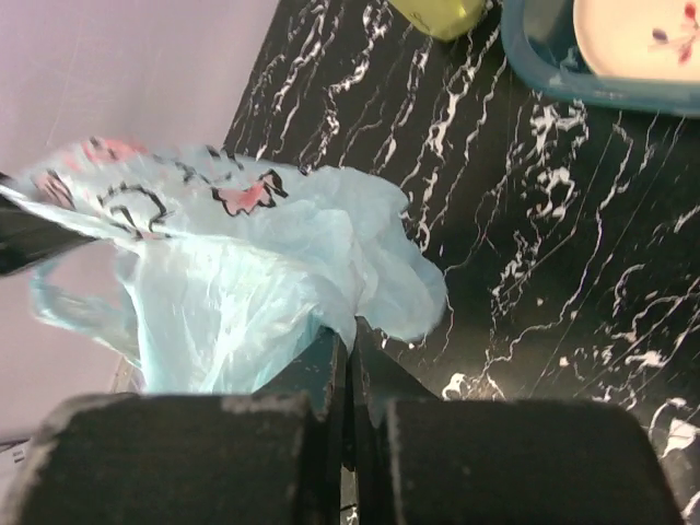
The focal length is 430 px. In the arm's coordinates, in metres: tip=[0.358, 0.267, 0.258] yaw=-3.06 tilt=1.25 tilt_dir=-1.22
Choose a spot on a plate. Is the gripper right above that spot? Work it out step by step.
Plate: at (628, 38)
Going straight down, the gripper lands at: (551, 358)
Error right in the image ≈ 0.092 m
Error up in the image ≈ 0.221 m
Image right, in the arm's axes = (cos(yaw), sin(yaw)) = (cos(-3.06), sin(-3.06)) = (-0.997, -0.082)
Image up, in the arm's axes = (-sin(yaw), cos(yaw)) = (0.082, -0.997)
Move = error right · image right + error up · image up = 0.092 · (-0.997, -0.082) + 0.221 · (0.082, -0.997) = (-0.074, -0.228) m
New position = tip + move = (0.358, 0.267) + (-0.074, -0.228) = (0.284, 0.039) m
Distance to move = √((-0.074)² + (-0.228)²) = 0.240 m
Lined up (within 0.02 m)? 0.240 ≥ 0.02, so no
